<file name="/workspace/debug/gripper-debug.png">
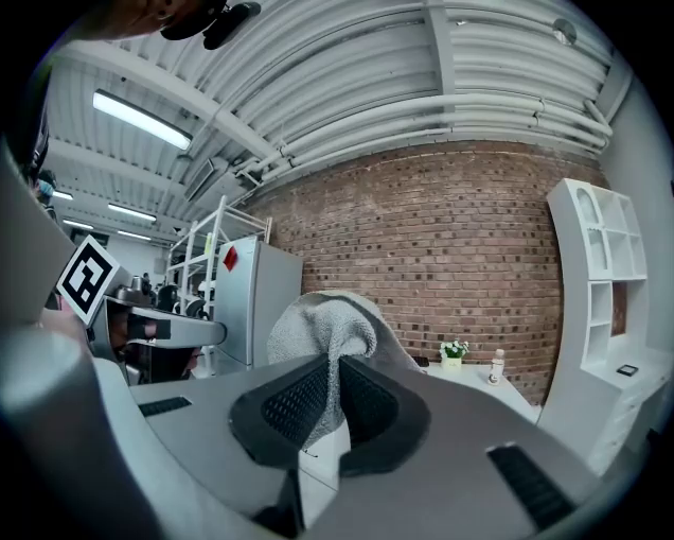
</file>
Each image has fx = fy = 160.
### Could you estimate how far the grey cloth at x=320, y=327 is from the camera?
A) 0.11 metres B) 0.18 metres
A

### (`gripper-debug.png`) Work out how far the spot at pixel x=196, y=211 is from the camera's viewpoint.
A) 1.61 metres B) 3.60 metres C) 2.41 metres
C

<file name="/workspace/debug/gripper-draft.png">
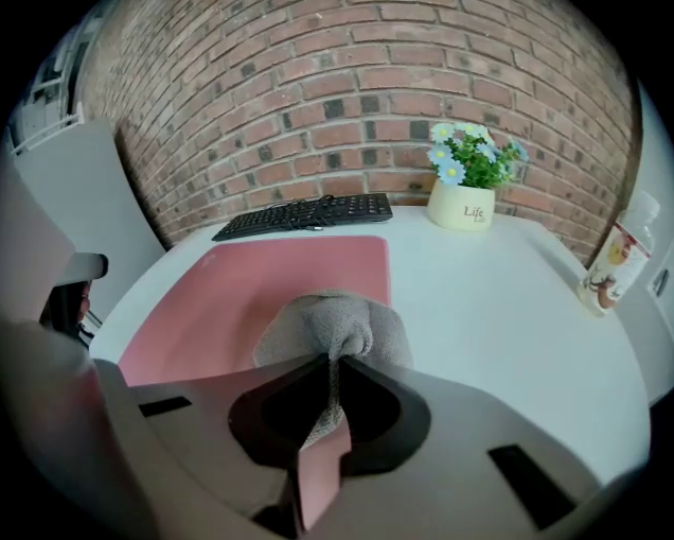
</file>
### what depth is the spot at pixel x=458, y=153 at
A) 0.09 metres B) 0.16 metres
B

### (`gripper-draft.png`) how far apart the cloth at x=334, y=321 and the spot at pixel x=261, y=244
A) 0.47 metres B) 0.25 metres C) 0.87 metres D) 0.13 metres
B

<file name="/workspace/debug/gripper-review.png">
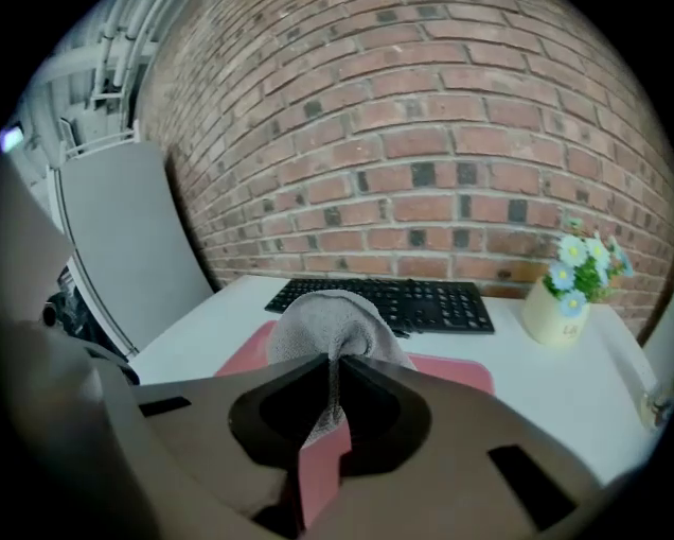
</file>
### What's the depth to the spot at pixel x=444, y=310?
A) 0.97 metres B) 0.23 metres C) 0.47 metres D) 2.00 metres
B

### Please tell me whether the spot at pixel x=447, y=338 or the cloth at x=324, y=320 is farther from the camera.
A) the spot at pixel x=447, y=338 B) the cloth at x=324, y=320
A

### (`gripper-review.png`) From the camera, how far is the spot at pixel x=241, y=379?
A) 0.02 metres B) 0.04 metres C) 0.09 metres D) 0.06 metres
D

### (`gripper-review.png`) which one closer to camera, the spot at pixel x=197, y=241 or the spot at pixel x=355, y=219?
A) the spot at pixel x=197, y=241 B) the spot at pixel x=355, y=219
B

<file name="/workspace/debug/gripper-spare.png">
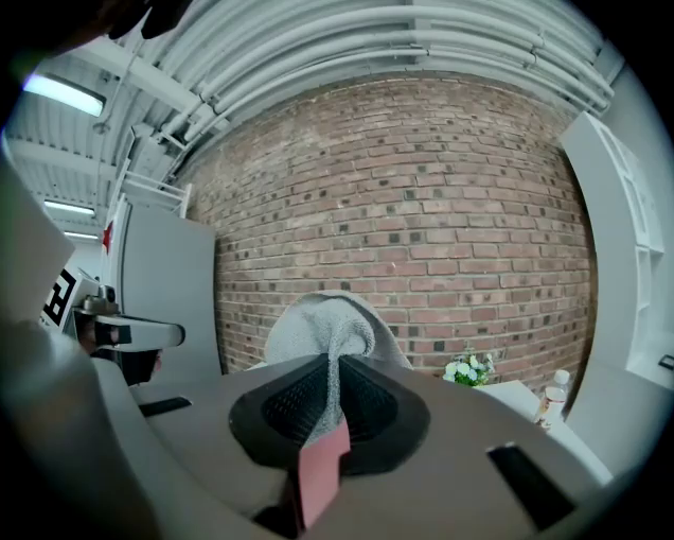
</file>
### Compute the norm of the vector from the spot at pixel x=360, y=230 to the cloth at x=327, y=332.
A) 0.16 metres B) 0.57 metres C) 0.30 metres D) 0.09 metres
B

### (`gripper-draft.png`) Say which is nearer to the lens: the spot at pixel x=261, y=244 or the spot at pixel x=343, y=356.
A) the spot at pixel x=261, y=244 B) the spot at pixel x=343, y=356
B

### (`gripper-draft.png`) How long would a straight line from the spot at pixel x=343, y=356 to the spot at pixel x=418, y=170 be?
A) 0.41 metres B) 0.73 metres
A

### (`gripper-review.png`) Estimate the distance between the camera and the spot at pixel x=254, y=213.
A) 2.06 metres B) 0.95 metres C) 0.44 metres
C

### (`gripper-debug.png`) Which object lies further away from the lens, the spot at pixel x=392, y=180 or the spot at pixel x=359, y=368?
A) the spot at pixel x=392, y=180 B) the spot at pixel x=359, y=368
A

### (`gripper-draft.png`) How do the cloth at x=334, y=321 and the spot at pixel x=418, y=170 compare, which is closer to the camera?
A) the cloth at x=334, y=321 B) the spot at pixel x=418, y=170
A

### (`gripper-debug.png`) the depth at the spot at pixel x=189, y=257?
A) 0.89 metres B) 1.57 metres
B

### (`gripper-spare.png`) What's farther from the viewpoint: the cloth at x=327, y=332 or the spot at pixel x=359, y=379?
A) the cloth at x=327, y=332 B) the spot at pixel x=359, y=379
A

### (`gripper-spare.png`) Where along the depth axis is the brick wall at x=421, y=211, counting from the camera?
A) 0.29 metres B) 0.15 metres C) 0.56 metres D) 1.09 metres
C

